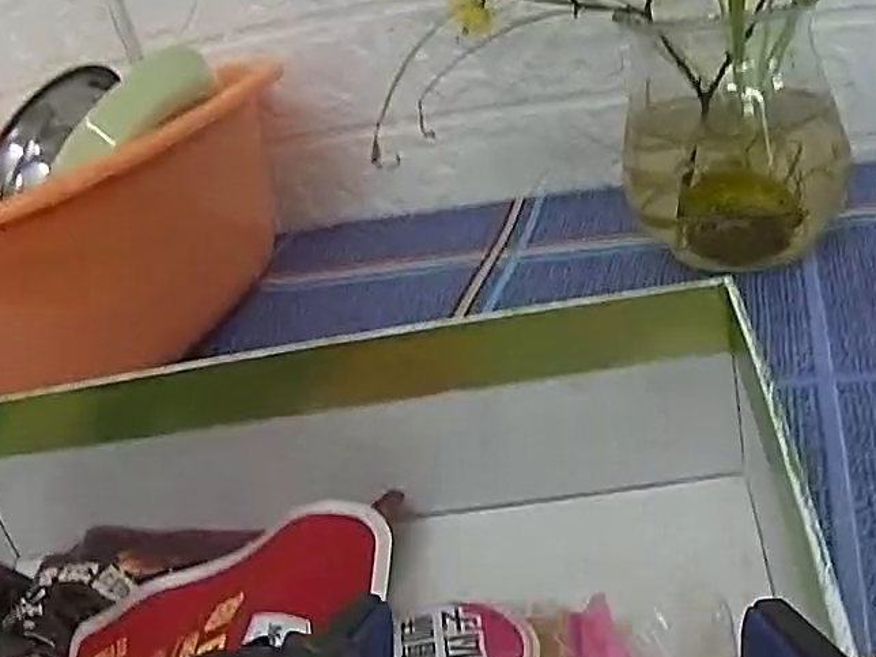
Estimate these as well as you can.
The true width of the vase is 10.4 centimetres.
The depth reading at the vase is 44.8 centimetres.
